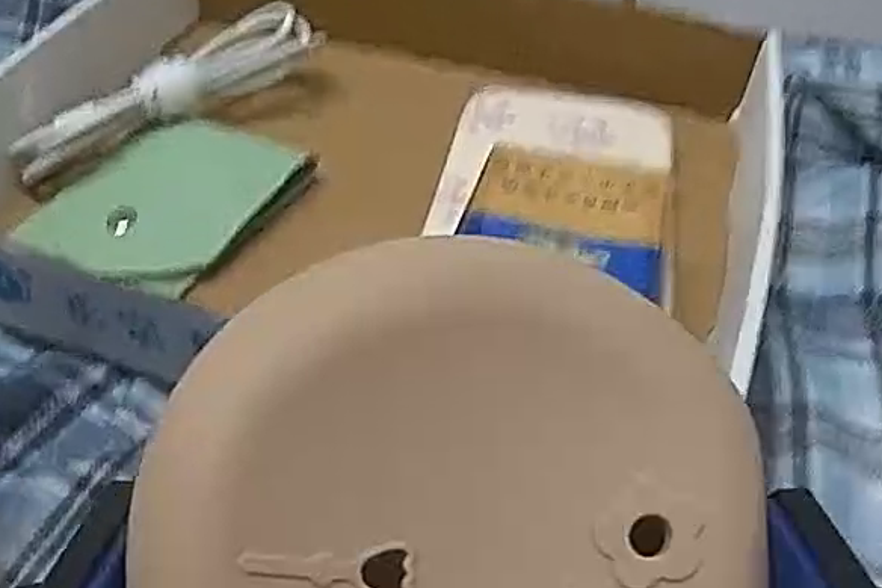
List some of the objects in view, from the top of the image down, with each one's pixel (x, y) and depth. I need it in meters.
- white cable: [272, 41], 0.319 m
- green cloth: [163, 210], 0.275 m
- blue and yellow packet: [612, 218], 0.239 m

